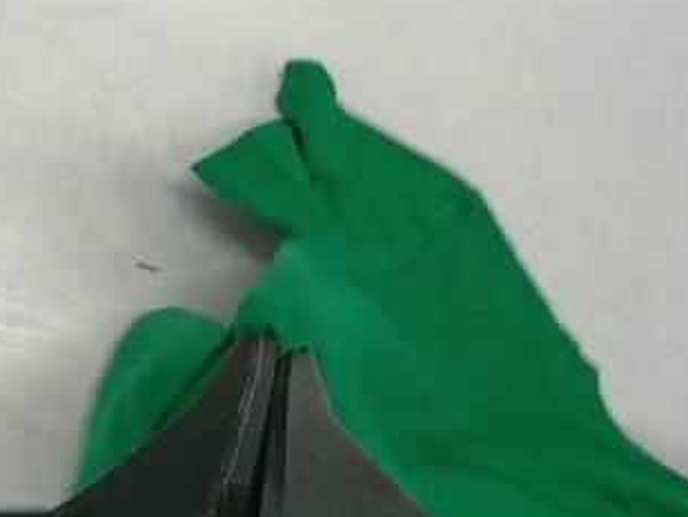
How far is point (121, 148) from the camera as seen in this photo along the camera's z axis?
48.3 centimetres

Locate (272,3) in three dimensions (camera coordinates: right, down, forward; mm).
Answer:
(-45, -158, 544)

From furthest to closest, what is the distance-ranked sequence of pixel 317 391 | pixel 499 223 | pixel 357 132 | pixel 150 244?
pixel 499 223, pixel 357 132, pixel 150 244, pixel 317 391

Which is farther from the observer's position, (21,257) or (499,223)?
(499,223)

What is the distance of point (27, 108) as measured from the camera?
18.22 inches

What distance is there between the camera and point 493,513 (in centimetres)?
52.4

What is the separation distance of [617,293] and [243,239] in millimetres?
290

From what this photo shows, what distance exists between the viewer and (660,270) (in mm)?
664

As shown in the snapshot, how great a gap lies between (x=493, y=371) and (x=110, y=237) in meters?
0.25

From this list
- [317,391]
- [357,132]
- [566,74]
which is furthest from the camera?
[566,74]

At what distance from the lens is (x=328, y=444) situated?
3.81 inches

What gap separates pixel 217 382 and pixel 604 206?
0.57 metres

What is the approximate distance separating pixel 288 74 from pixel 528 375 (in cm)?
24.1

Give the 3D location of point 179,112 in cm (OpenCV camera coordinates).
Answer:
(-9.5, -8.4, 50.3)

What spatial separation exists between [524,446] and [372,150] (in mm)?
205

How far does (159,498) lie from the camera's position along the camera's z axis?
0.264 feet

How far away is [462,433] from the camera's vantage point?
52.7 cm

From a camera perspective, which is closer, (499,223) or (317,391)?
(317,391)

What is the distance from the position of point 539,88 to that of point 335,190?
20.6 centimetres

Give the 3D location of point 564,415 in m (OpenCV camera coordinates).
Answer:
(0.140, 0.100, 0.564)

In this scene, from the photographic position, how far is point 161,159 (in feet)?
1.62

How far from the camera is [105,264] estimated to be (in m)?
0.47

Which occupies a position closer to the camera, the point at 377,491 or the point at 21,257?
the point at 377,491
